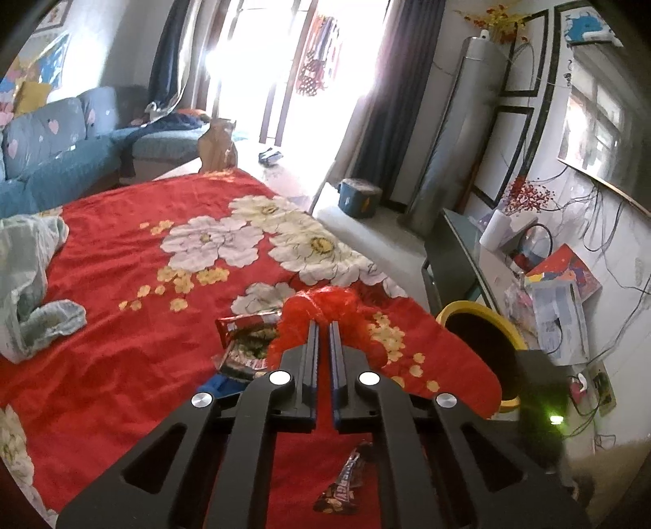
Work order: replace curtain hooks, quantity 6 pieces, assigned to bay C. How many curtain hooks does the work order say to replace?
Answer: The work order calls for 6 pieces.
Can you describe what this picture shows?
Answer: A black gripper reaches over a red floral cloth scattered with wrappers, in a bright living room with a blue sofa, dark curtains and a wall-mounted screen.
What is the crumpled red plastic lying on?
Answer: It is lying on the red cloth with the flower pattern.
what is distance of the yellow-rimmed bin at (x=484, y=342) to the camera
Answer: Around 501 mm.
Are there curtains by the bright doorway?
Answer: Yes, there are.
